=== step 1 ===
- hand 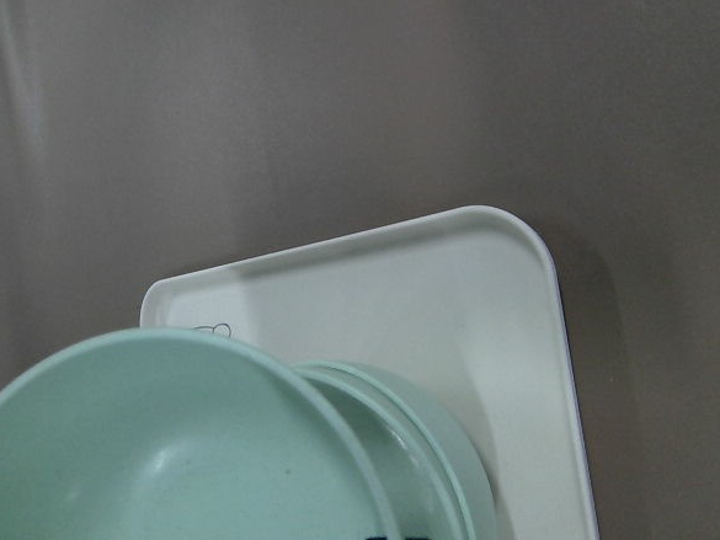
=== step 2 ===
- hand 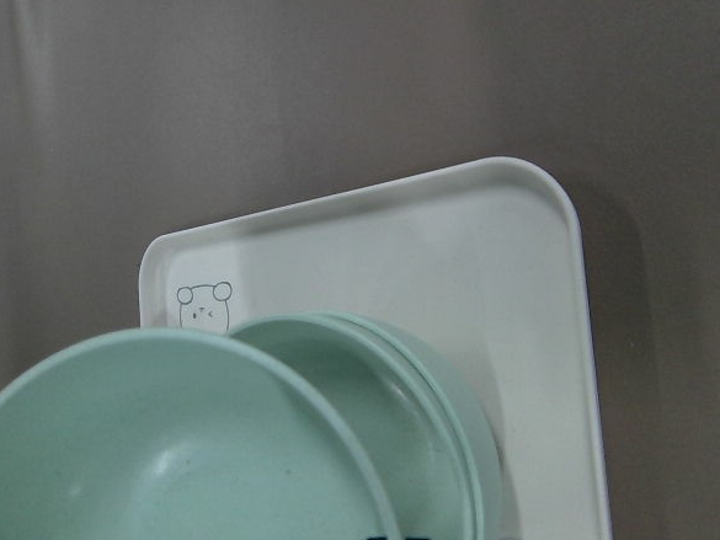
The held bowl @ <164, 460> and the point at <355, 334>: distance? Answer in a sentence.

The straight-line distance between the held bowl @ <164, 460> and the point at <355, 334> is 0.089 metres.

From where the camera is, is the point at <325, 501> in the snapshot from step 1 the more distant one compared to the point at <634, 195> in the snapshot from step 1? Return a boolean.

false

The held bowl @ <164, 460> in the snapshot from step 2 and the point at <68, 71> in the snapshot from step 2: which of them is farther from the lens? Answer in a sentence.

Looking at the held bowl @ <164, 460> in the snapshot from step 2 and the point at <68, 71> in the snapshot from step 2, the one further back is the point at <68, 71> in the snapshot from step 2.

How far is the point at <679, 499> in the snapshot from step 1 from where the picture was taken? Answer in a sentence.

The camera is separated from the point at <679, 499> in the snapshot from step 1 by 0.210 metres.

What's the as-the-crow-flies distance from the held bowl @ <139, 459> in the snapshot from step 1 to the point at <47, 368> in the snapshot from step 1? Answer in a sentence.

Measured point to point, the held bowl @ <139, 459> in the snapshot from step 1 and the point at <47, 368> in the snapshot from step 1 are 0.047 metres apart.

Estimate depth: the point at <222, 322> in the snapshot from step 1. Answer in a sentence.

Measured from the camera, the point at <222, 322> in the snapshot from step 1 is 0.372 metres away.

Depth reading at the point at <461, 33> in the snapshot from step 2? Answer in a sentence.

The estimated depth of the point at <461, 33> in the snapshot from step 2 from the camera is 0.254 metres.

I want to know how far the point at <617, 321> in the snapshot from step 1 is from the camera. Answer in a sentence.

In camera coordinates, the point at <617, 321> in the snapshot from step 1 has a depth of 0.221 metres.

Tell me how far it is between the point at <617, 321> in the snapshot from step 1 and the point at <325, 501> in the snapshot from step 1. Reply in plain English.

Straight-line distance, the point at <617, 321> in the snapshot from step 1 to the point at <325, 501> in the snapshot from step 1: 0.128 metres.

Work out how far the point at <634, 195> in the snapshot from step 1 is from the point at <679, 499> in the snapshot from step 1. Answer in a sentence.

The point at <634, 195> in the snapshot from step 1 and the point at <679, 499> in the snapshot from step 1 are 0.112 metres apart.

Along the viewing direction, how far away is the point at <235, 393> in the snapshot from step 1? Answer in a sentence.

The distance between the lens and the point at <235, 393> in the snapshot from step 1 is 0.189 metres.

